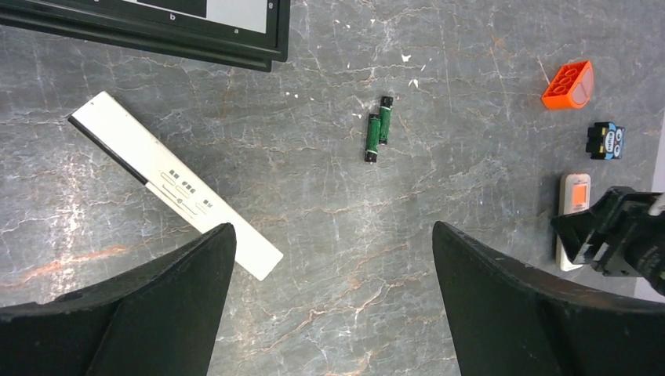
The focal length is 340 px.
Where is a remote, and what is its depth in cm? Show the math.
Pixel: (103, 119)
Edge pixels: (85, 104), (270, 271)
Size in pixels = sqrt((270 - 85)^2 + (271 - 104)^2) = 249 px
Real size: about 14.9 cm
Distance from the camera = focal length * real size / size in pixels = 340 * 14.9 / 249 = 20.3 cm
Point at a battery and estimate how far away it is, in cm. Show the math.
Pixel: (375, 121)
Edge pixels: (370, 162), (375, 115)
Size in pixels = sqrt((375 - 370)^2 + (162 - 115)^2) = 47 px
Real size: about 4.2 cm
Distance from the camera = focal length * real size / size in pixels = 340 * 4.2 / 47 = 30.4 cm
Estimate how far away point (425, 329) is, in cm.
36.3
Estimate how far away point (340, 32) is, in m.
0.281
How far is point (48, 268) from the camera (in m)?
0.203
